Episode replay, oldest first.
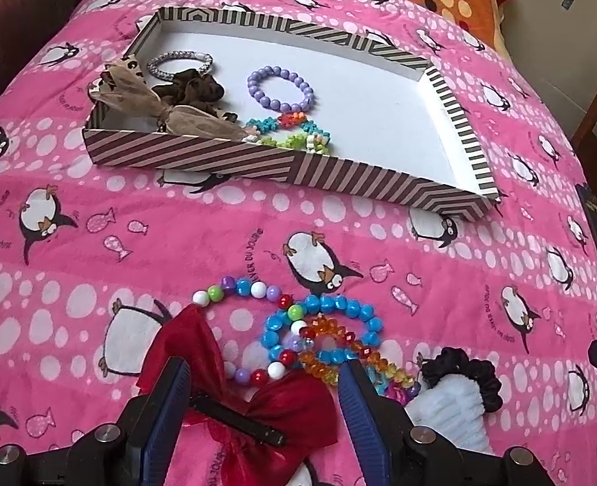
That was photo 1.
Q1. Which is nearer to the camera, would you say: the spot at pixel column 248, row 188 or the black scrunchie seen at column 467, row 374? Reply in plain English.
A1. That would be the black scrunchie seen at column 467, row 374.

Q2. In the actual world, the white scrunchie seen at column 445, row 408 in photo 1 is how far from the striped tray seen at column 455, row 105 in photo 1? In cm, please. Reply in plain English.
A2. Around 31.1cm.

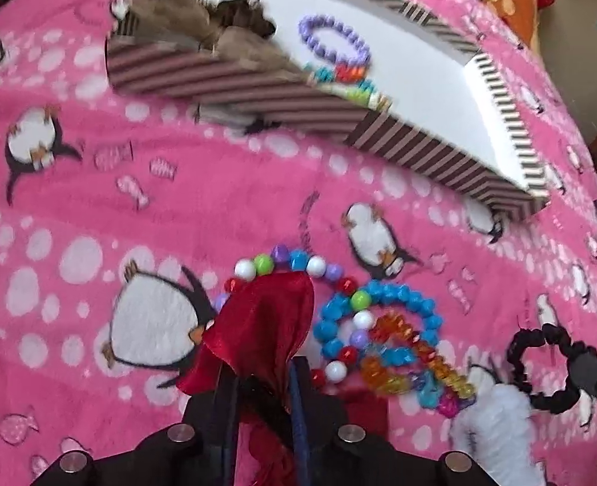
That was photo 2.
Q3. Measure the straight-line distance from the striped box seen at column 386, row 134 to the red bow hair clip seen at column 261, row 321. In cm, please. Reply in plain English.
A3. About 14.2cm.

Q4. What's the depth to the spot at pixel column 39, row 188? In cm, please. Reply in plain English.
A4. 13.3cm from the camera.

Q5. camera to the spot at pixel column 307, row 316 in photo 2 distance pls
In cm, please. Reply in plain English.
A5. Somewhere near 12.2cm.

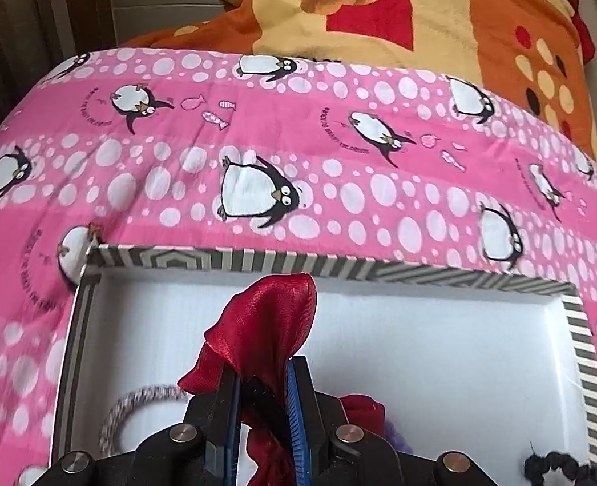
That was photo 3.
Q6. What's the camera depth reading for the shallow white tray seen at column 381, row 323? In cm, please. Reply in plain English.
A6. Around 19.8cm.

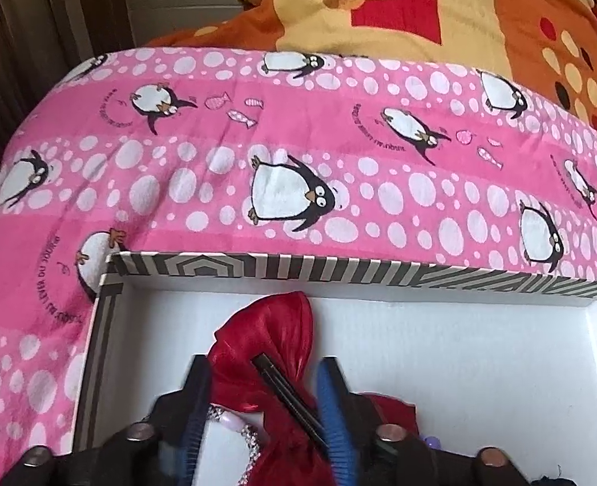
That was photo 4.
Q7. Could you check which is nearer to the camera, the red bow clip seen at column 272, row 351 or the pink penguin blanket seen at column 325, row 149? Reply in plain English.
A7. The red bow clip.

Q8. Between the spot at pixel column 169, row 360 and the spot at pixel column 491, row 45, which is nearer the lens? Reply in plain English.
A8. The spot at pixel column 169, row 360 is nearer.

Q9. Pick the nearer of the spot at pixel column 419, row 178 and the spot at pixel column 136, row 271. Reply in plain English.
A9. The spot at pixel column 136, row 271 is closer.

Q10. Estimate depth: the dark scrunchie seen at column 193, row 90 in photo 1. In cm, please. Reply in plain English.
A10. Maybe 25.6cm.

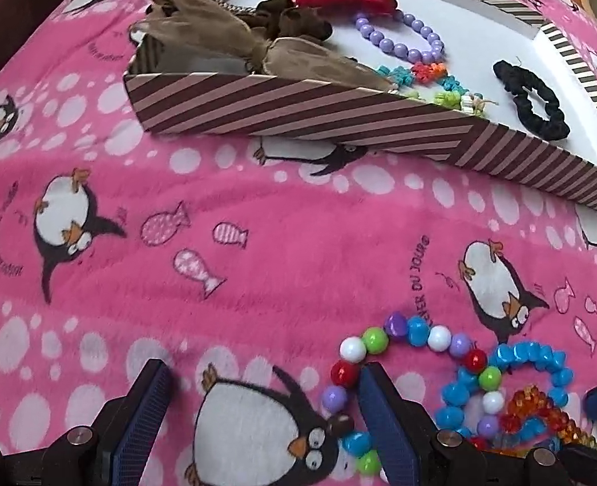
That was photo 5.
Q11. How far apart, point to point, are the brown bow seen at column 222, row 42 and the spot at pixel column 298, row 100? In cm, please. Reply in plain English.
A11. Approximately 4.5cm.

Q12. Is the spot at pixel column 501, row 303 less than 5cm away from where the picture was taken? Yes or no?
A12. No

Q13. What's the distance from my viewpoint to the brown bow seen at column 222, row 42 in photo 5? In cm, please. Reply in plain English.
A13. 13.5cm or so.

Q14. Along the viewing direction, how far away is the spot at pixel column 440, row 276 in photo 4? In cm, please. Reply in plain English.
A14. That's 16.6cm.

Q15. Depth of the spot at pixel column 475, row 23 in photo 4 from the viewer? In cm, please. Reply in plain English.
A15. Approximately 28.3cm.

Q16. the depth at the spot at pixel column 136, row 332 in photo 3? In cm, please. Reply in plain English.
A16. Estimated at 16.4cm.

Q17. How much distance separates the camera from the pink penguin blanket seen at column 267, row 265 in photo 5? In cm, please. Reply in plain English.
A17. I'd estimate 13.1cm.

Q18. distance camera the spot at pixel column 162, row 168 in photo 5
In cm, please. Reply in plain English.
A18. It's roughly 14.4cm from the lens.

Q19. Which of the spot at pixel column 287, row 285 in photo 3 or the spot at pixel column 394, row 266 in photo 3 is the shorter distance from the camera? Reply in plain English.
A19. Looks like the spot at pixel column 287, row 285 in photo 3.

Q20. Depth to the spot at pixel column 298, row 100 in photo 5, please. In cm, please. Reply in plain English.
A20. Maybe 13.3cm.

